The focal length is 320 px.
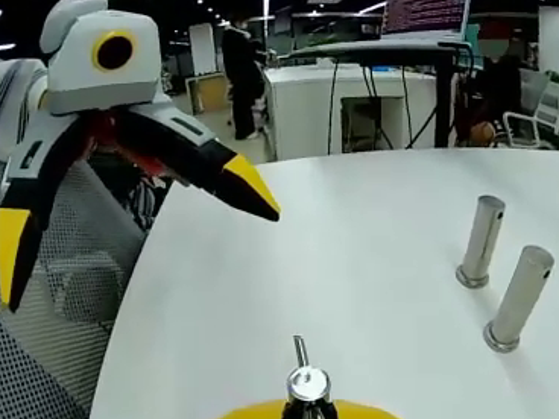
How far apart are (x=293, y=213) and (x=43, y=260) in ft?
0.772

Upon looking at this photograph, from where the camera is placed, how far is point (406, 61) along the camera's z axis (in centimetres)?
50.2

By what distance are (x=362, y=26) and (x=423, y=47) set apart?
517.2 centimetres

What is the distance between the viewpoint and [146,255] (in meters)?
0.280

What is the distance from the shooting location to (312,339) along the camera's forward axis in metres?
0.177

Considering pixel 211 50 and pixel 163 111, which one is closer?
pixel 163 111

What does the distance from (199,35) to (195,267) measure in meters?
5.868

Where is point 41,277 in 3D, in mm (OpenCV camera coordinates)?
(-186, 44, 197)

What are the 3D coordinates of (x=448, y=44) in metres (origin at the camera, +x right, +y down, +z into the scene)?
(0.253, -0.268, 0.403)

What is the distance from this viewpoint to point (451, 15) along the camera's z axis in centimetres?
41.6

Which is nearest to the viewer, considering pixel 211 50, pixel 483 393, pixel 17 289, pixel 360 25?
pixel 17 289

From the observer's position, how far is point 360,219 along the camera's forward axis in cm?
29.6

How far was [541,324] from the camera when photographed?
15.4cm

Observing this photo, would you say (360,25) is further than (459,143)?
Yes

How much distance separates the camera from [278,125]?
201.4 cm

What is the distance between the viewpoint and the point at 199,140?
0.206 m

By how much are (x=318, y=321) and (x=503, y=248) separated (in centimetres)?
18.3
